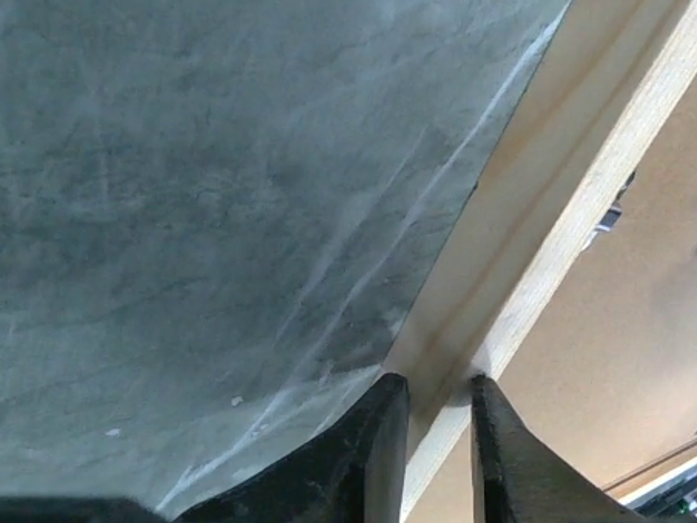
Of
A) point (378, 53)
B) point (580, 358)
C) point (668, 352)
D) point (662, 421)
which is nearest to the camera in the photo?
point (378, 53)

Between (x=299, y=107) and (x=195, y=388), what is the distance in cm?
5.8

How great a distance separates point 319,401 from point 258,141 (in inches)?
2.89

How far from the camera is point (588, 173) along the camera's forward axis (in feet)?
0.374

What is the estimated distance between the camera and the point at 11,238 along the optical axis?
0.092 m

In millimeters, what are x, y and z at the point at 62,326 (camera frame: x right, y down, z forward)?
(-41, 10, 104)

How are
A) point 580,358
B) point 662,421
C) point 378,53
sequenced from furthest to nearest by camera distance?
1. point 662,421
2. point 580,358
3. point 378,53

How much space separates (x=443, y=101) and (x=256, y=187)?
0.034 m

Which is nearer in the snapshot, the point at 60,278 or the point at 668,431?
the point at 60,278

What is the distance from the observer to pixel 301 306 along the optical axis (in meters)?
0.129

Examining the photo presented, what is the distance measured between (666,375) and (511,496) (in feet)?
0.739

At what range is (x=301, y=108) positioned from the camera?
0.330 feet

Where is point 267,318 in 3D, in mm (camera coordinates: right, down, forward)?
(-14, 11, 127)

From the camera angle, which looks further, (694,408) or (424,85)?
(694,408)

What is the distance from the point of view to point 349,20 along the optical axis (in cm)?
9.5

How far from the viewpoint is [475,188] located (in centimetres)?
13.2

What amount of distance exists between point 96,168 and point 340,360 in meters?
0.071

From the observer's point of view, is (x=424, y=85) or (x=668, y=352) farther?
(x=668, y=352)

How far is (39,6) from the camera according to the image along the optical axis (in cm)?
7.7

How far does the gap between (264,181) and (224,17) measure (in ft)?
0.085

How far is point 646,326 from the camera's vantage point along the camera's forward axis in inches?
8.69

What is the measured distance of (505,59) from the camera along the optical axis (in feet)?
0.374

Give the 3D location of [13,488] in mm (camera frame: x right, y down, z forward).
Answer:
(-56, 39, 121)
